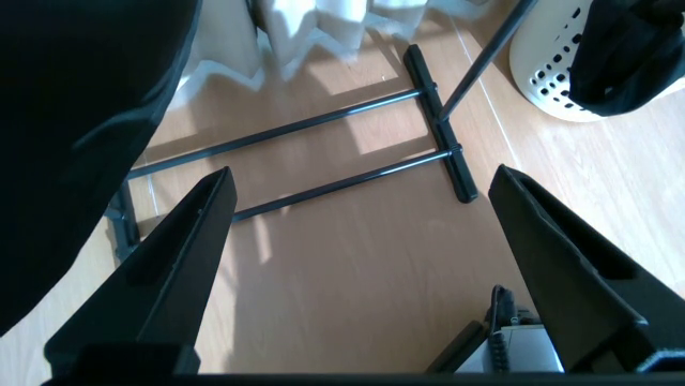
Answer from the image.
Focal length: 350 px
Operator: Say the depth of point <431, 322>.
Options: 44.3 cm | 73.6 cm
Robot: 73.6 cm
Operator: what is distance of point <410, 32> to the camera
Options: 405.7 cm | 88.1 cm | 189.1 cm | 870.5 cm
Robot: 88.1 cm
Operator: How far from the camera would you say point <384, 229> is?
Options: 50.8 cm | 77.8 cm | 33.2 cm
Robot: 77.8 cm
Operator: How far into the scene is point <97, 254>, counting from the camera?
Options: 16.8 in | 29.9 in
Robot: 29.9 in
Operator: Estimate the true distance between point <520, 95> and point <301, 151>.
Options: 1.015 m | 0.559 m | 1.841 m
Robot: 0.559 m
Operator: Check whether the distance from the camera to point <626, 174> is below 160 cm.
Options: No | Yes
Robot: Yes
